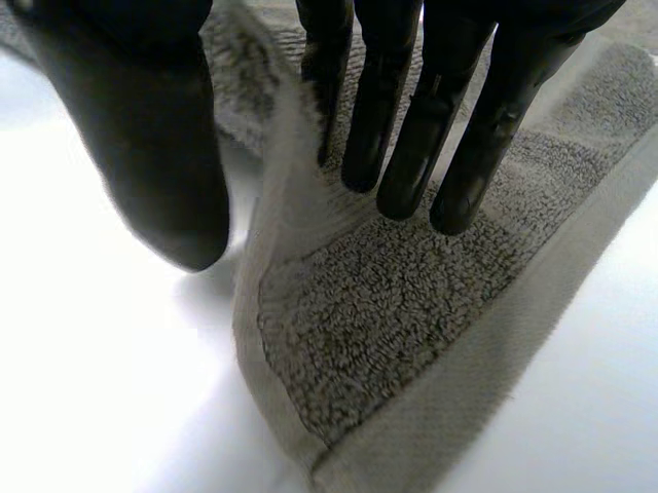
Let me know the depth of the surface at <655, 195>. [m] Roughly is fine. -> Roughly 0.19 meters
